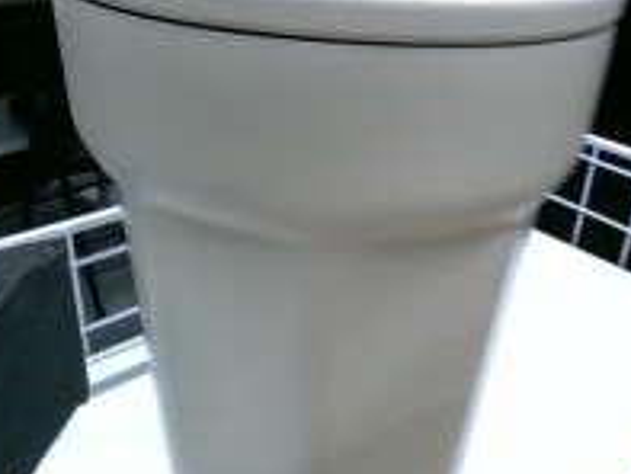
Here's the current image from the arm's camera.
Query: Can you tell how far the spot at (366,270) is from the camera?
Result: About 10.6 cm from the camera.
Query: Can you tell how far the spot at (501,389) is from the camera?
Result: About 22.7 cm from the camera.
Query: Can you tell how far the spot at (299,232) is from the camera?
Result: About 10.1 cm from the camera.
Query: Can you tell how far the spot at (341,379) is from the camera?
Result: About 11.7 cm from the camera.
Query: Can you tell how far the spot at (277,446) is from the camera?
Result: About 12.5 cm from the camera.
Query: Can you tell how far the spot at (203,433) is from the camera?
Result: About 13.3 cm from the camera.
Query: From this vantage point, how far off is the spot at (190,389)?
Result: Depth: 12.9 cm.
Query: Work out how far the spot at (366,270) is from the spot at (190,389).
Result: Somewhere around 4.5 cm.
